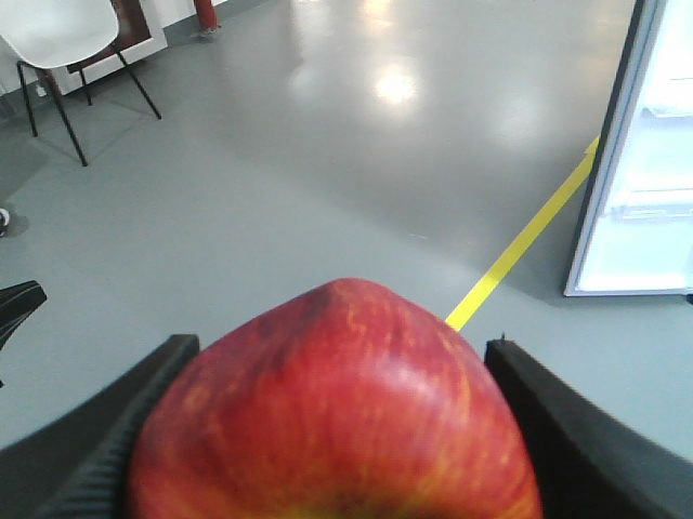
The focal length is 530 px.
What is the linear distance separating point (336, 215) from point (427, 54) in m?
1.477

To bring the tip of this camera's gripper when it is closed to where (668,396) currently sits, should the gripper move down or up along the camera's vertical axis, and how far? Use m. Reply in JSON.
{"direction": "down", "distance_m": 0.359}

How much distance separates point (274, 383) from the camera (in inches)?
3.15

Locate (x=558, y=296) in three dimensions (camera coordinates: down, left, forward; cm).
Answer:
(16.7, -64.6, 163.3)

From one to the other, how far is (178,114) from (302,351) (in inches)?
115.82

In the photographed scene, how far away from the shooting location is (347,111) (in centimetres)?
264.9

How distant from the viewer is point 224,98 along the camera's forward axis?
290.3cm

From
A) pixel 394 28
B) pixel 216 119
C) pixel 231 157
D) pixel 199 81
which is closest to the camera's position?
pixel 231 157

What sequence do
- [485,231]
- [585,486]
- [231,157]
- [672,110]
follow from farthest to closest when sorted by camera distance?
[231,157], [485,231], [672,110], [585,486]

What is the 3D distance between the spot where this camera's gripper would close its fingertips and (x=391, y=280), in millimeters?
1642

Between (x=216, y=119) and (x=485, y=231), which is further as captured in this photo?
(x=216, y=119)

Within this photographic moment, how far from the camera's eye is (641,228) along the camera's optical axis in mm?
1385

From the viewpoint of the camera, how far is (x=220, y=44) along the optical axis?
349.1cm

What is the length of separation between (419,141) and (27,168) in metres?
1.819

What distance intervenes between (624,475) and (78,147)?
2729 mm

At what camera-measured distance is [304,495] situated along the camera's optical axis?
7.6cm

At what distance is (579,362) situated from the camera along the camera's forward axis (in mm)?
1454

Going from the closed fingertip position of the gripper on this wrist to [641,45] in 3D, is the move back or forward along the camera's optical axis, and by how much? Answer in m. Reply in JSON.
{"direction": "forward", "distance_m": 0.947}

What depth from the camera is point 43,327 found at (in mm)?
1752

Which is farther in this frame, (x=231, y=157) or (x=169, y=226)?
(x=231, y=157)

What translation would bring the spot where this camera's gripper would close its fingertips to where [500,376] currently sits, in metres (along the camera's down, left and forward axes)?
(-0.002, -0.032, -0.011)

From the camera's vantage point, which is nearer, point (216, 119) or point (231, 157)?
point (231, 157)

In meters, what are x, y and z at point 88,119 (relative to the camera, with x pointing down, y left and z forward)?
(-0.643, 1.347, 2.837)

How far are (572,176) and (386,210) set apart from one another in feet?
2.391

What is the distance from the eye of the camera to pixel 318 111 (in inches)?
105.07

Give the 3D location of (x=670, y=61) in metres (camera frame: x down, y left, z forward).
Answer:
(-0.364, -0.654, 1.086)

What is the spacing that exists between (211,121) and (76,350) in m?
1.421
